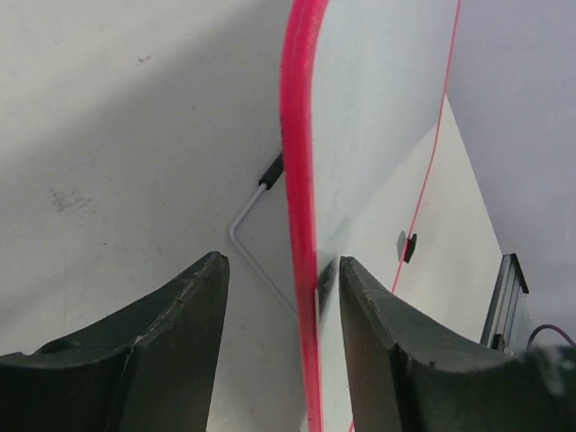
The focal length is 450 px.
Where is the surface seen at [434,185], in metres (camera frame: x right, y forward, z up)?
(0.198, 0.597, 0.041)

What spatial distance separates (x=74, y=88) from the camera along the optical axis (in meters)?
0.23

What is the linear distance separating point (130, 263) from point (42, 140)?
7.6 cm

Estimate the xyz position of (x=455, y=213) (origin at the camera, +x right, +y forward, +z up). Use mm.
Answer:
(243, 640, 4)

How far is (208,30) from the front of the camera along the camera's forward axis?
1.045ft

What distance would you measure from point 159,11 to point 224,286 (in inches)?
8.71

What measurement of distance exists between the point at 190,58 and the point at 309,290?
0.713ft

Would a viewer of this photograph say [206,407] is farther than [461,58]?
No

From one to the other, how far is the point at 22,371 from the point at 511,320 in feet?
2.82

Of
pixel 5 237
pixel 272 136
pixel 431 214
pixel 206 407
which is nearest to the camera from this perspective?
pixel 206 407

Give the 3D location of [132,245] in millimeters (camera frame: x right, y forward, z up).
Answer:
(-85, 245, -16)

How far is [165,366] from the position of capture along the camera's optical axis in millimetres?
82

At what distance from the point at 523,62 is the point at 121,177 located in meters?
0.65

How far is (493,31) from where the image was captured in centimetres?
66.6

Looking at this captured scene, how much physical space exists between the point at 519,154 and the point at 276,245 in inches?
22.82

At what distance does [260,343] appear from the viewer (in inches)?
12.04

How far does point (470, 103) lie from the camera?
0.73 meters

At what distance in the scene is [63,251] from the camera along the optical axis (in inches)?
8.54

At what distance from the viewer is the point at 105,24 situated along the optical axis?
0.26 meters

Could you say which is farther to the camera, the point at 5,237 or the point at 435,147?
the point at 435,147

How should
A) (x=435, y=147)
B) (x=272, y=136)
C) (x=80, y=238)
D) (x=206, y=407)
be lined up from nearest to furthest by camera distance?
(x=206, y=407) → (x=80, y=238) → (x=272, y=136) → (x=435, y=147)

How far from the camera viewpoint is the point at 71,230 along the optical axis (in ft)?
0.73

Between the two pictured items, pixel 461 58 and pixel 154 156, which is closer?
pixel 154 156
